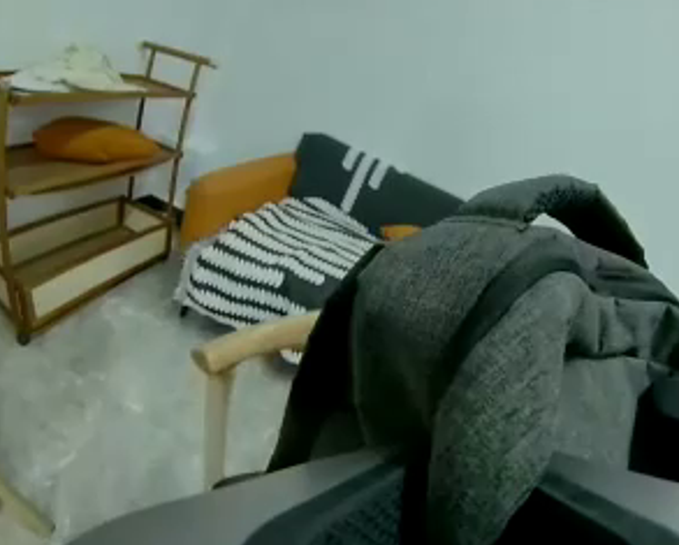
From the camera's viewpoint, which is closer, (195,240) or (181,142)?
(195,240)

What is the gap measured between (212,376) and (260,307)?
0.798 metres

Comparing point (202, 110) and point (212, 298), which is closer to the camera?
point (212, 298)

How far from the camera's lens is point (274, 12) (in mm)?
1544

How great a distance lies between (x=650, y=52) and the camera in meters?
1.067

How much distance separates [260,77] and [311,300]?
1.220 meters

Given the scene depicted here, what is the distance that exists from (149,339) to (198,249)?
0.454 m

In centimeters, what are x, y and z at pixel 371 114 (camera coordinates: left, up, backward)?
(-12.3, 74.2, -159.8)

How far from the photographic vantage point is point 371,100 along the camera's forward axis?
5.168 ft

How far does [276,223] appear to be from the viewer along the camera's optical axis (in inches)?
54.52

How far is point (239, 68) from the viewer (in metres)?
1.694

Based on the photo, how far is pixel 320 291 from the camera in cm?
111.2

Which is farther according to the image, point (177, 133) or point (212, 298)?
point (177, 133)

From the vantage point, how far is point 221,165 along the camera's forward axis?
1.898m

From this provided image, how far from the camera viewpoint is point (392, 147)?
5.334 ft

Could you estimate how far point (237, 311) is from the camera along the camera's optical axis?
1.260 m

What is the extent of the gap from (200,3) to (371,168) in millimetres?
1191

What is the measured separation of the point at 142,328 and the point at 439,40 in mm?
1725

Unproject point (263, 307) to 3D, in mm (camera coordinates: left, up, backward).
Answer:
(255, -114, -1214)

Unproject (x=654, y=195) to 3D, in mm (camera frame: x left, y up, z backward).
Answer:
(-1576, 421, -1296)

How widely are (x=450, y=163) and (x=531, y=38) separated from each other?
708 mm
